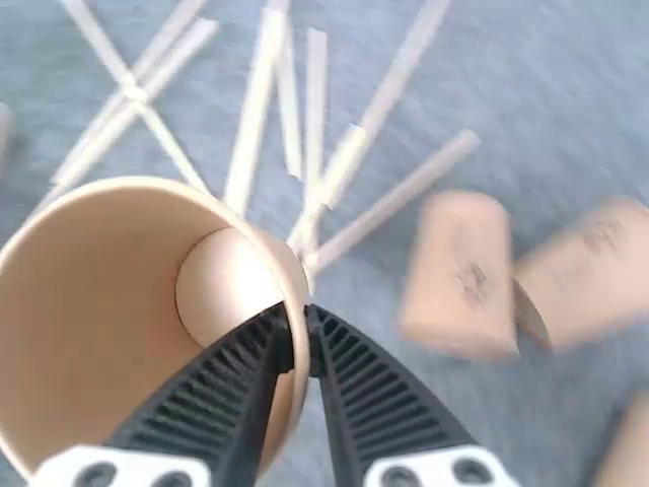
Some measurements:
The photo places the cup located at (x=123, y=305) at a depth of 168 millimetres.
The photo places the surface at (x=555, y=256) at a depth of 302 millimetres.
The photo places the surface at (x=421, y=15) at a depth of 385 millimetres.
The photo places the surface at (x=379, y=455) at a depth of 81 millimetres.
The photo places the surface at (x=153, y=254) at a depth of 174 millimetres.
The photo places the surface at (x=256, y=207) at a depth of 342 millimetres.
